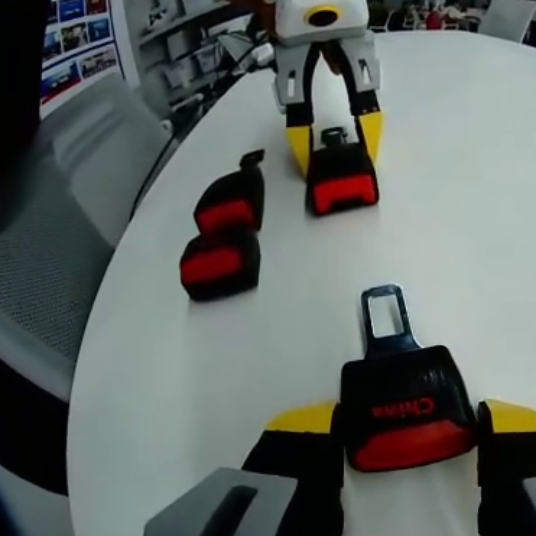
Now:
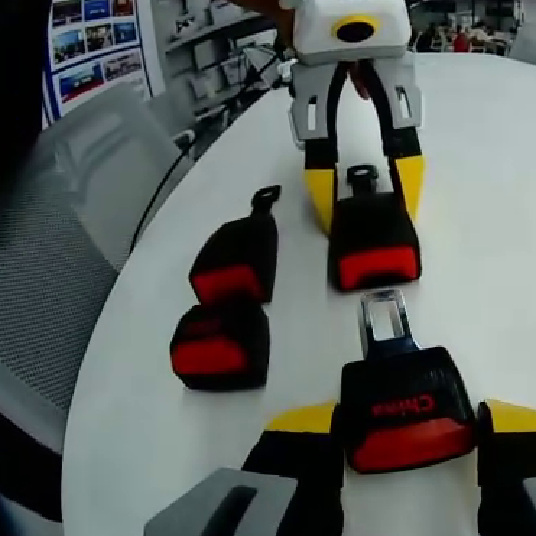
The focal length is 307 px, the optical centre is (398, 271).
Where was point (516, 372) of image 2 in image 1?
[456, 262]
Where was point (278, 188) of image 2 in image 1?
[262, 151]
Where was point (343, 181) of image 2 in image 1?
[318, 138]
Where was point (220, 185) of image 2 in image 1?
[209, 156]
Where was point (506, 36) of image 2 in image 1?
[478, 13]
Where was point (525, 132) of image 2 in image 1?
[481, 96]
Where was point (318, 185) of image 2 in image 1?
[297, 141]
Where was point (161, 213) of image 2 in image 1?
[156, 184]
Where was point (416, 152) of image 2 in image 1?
[376, 109]
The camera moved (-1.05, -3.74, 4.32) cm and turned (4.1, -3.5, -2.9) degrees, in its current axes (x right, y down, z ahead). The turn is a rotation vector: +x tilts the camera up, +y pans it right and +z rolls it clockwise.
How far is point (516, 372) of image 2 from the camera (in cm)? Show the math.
In image 1: (456, 262)
Lens distortion: too large to triangulate
Depth by eye: about 12.9 cm
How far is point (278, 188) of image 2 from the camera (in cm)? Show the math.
In image 1: (262, 151)
Lens distortion: too large to triangulate
Depth by eye: about 26.4 cm
